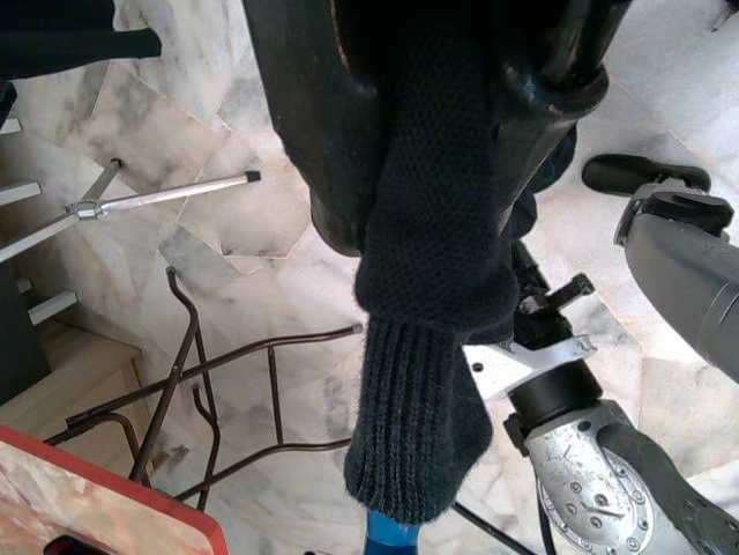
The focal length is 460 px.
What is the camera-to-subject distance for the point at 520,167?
2.75 inches

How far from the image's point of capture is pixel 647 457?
0.249 m

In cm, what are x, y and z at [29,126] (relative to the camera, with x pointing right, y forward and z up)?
(-91.0, 122.6, 42.3)

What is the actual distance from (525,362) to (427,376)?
21.9 cm

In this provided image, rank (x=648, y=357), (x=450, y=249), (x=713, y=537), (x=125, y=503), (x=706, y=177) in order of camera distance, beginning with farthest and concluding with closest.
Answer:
(x=648, y=357)
(x=706, y=177)
(x=125, y=503)
(x=713, y=537)
(x=450, y=249)

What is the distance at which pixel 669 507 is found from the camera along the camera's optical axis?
234 millimetres

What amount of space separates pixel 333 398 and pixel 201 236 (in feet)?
1.858

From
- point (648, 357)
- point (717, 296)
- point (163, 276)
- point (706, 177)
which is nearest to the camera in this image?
point (717, 296)

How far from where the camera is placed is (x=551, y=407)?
28.1 centimetres

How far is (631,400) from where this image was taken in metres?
0.968

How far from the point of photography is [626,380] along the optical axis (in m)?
0.952

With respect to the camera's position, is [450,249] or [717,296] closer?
[450,249]

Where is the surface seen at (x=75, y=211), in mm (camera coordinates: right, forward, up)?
(-573, 893, 144)

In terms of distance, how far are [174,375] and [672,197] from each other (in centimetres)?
97.2

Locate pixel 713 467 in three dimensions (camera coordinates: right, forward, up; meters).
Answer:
(0.721, 0.970, -0.384)

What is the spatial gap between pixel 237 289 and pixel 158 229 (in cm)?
26.4

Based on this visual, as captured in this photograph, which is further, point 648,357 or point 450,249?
point 648,357

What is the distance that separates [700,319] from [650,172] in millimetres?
513

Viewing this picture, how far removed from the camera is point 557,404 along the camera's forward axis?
0.917 feet

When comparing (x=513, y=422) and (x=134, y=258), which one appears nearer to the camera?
(x=513, y=422)

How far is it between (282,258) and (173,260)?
0.350 meters

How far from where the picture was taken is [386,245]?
6.3 cm

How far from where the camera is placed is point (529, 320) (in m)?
0.303
